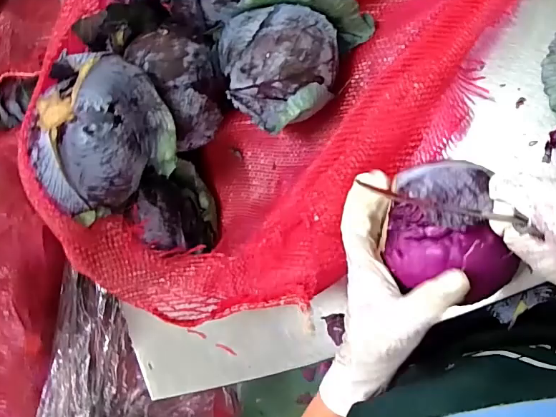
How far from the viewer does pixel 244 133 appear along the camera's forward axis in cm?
54.5

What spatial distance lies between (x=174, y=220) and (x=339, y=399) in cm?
26.3

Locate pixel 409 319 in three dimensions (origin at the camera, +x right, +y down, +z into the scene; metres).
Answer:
(0.093, 0.083, 0.306)

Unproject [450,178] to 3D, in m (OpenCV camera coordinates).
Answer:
(0.128, -0.023, 0.310)

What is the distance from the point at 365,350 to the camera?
0.33m

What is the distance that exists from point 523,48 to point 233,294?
1.327ft

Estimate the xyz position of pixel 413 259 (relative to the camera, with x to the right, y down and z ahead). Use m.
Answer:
(0.099, 0.038, 0.313)

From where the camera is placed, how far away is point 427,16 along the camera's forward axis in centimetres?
42.0

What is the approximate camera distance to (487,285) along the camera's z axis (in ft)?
1.00

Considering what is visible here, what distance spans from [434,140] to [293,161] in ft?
0.57

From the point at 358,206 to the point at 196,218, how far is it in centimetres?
25.7

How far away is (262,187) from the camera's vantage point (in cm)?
53.4

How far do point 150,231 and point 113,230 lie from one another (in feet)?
0.14

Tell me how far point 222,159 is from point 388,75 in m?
0.24

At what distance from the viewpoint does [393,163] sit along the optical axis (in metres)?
0.42

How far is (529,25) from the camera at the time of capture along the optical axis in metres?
0.39

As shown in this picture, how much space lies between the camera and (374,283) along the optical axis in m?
0.33

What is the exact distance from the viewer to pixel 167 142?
44.6cm
